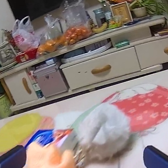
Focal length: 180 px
1. narrower than 1 in, the grey fluffy ball at column 106, row 131? Format: JSON
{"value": false}
